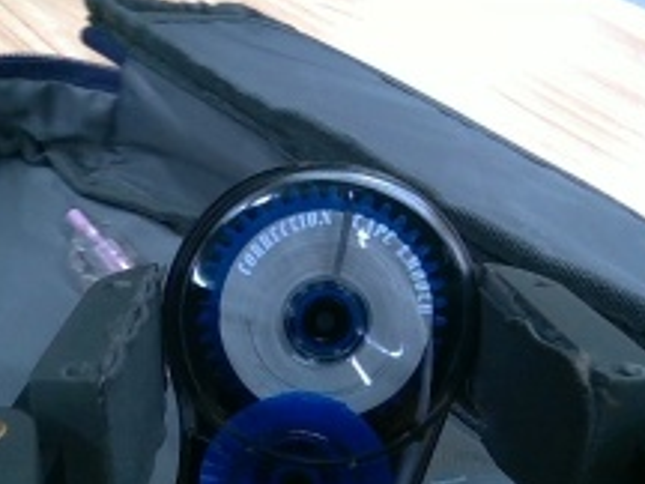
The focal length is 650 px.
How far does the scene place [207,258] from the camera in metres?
0.091

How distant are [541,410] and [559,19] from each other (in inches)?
11.68

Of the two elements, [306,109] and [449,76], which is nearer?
[306,109]

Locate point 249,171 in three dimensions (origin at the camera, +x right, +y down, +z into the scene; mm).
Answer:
(-20, -19, 178)

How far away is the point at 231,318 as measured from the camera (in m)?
0.091

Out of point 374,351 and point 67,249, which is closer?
point 374,351

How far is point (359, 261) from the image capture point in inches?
3.62

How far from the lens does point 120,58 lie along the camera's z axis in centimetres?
19.3

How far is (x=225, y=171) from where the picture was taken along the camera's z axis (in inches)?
7.18

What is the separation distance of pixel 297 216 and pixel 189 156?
4.07 inches

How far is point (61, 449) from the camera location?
6.7cm

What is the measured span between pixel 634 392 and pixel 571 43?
0.284 m

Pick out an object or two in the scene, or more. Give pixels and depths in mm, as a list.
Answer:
- tape roller (315, 374): 91 mm

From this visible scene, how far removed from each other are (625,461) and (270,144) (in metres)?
0.124

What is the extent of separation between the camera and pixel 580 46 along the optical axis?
31.7 cm

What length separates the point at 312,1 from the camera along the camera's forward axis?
308mm

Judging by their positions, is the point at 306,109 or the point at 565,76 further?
the point at 565,76

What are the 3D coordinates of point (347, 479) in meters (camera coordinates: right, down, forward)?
(0.003, 0.033, 0.089)
